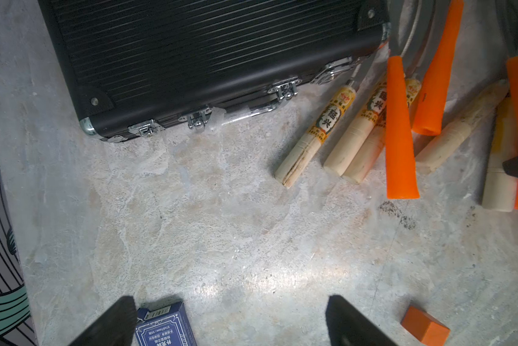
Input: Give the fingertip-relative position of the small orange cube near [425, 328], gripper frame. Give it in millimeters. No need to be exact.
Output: 242 millimeters to the right, 172 millimeters down, 89 millimeters forward
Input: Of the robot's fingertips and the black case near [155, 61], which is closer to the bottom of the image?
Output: the robot's fingertips
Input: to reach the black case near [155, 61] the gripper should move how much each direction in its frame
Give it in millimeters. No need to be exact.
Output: 65 millimeters to the left, 98 millimeters up, 145 millimeters forward
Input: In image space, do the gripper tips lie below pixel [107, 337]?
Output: no
